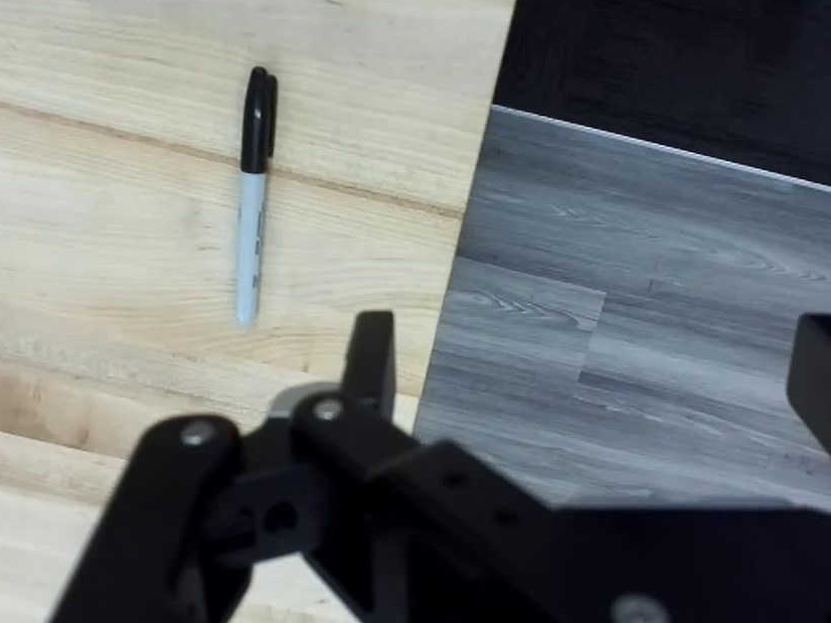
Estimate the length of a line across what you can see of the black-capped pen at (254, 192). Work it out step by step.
True size ≈ 13.8 cm
Edges: (246, 326), (262, 67)
Size in pixels = √((262 - 246)² + (326 - 67)²) = 259 px
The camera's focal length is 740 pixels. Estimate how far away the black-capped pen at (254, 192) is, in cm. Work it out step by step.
Depth = focal length · true size / size in pixels = 740 · 13.8 / 259 = 39.4 cm
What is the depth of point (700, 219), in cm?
128.7
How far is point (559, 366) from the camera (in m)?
1.404
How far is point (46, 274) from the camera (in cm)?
40.0
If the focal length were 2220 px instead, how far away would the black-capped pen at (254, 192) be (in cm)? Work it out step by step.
Depth = focal length · true size / size in pixels = 2220 · 13.8 / 259 = 118.3 cm
